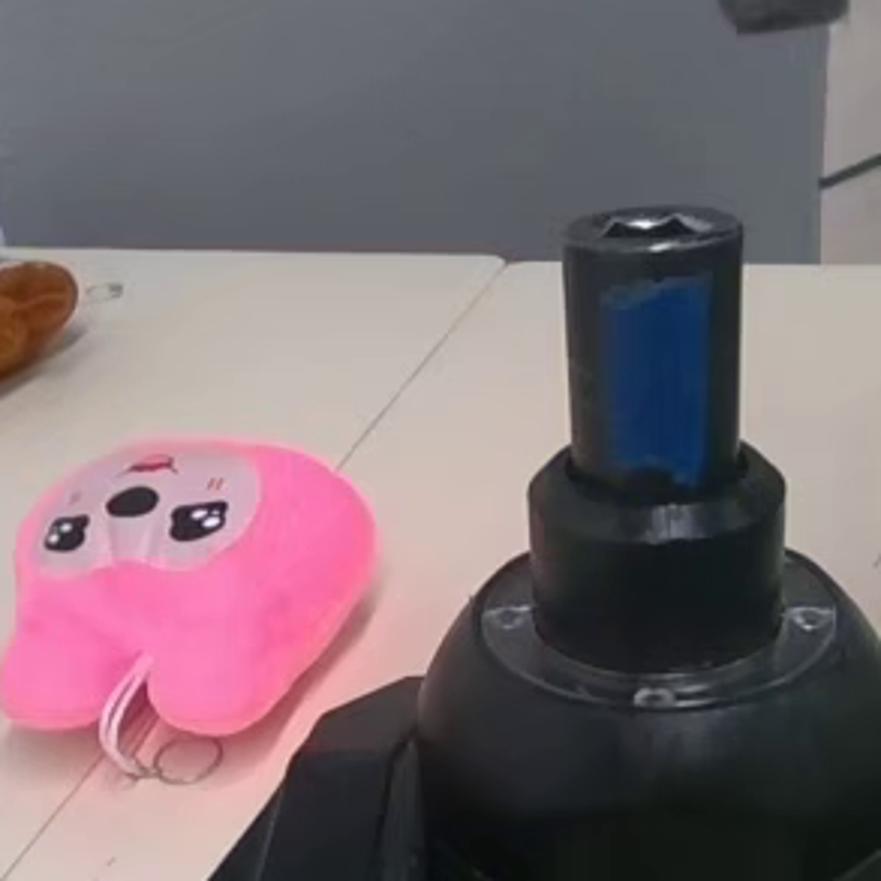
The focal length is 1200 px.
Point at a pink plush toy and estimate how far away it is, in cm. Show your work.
Pixel: (193, 569)
Opposite edges: (16, 568), (343, 619)
Apparent size = sqrt((343 - 16)^2 + (619 - 568)^2) = 331 px
Physical size ≈ 8.1 cm
Depth = focal length * physical size / apparent size = 1200 * 8.1 / 331 = 29.4 cm
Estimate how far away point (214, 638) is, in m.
0.276
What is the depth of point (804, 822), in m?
0.072
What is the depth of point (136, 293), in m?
0.601
